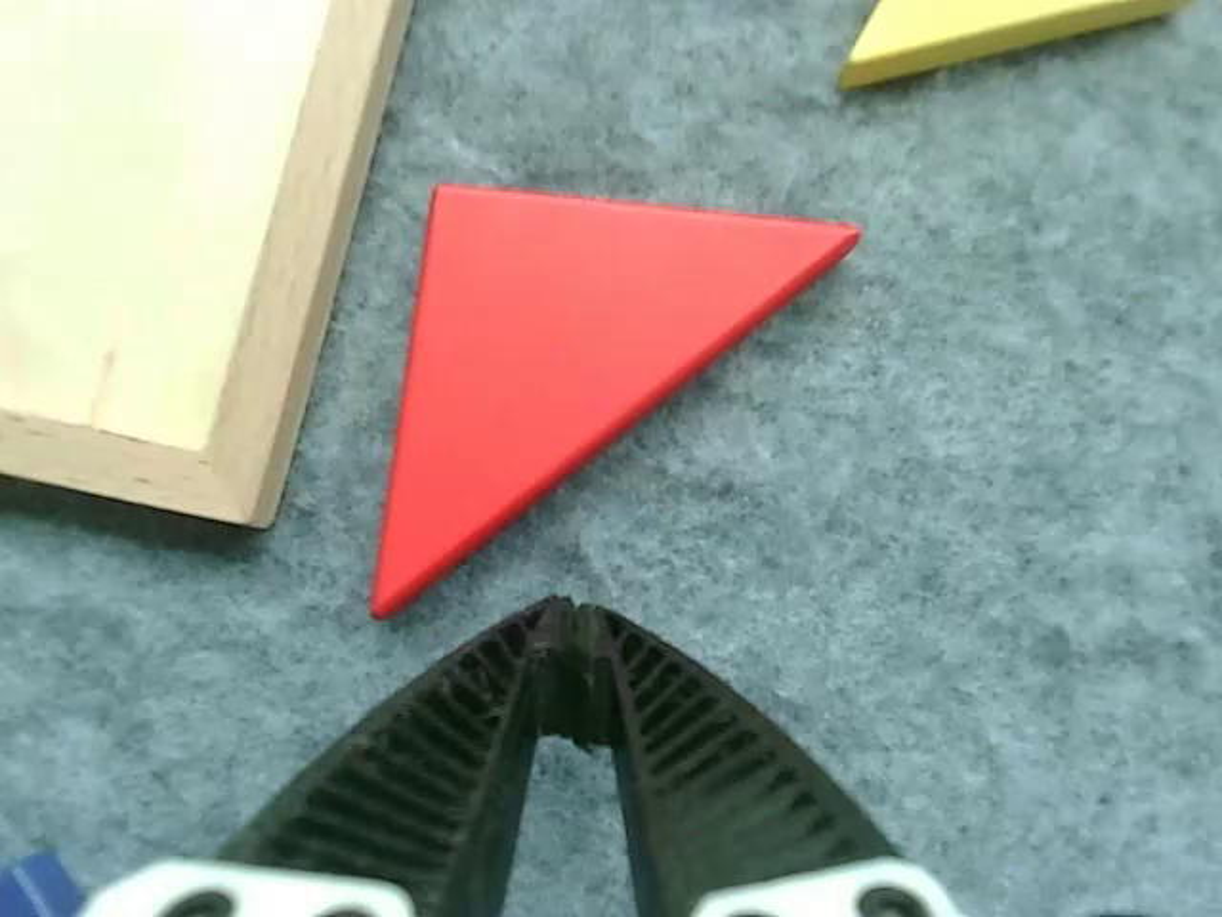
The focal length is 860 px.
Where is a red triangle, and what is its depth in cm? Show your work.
Pixel: (566, 310)
Endpoints: (434, 193), (621, 430)
Size in the image = √((621 − 434)² + (430 − 193)²) = 302 px
Real size ≈ 4.6 cm
Depth = focal length × real size / size in the image = 860 × 4.6 / 302 = 13.1 cm
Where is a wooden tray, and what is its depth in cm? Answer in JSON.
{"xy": [188, 142], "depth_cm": 13.6}
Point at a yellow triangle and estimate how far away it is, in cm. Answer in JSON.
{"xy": [909, 37], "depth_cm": 14.1}
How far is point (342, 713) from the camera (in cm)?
12.9
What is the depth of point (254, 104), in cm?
13.7
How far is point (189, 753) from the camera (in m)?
0.127
